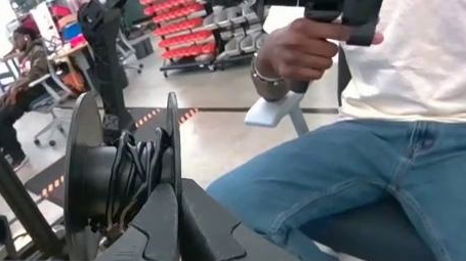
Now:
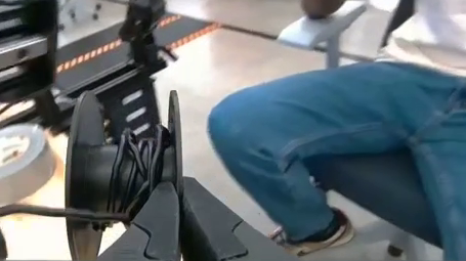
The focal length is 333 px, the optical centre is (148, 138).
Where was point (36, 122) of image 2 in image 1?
[37, 251]
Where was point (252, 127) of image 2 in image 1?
[240, 210]
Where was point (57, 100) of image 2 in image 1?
[54, 225]
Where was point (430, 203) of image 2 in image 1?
[433, 245]
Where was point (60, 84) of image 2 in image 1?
[60, 196]
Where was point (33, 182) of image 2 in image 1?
out of view
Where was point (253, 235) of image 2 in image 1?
on the gripper
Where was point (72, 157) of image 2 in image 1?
on the gripper
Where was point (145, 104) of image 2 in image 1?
hidden
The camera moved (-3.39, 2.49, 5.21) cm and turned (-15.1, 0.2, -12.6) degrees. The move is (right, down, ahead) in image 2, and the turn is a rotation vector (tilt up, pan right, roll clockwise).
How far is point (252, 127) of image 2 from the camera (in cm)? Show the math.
In image 1: (240, 210)
Lens distortion: small
Corrected for the turn = (240, 210) rotated by (15.1, -0.2, 12.6) degrees = (228, 139)
Disparity in x = 228 - 252 = -24 px
Pixels from centre = 228 - 148 = 80 px
Depth = (focal length · move right - pixels from centre · move ahead) / disparity = (333 · (-3.39) - 80 · 5.21) / (-24) = (-1128.87 - 416.8) / (-24) = -1545.67 / (-24) = 64.4 cm
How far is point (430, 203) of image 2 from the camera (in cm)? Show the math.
In image 1: (433, 245)
Lens distortion: too large to triangulate
Depth by eye ≈ 62.5 cm
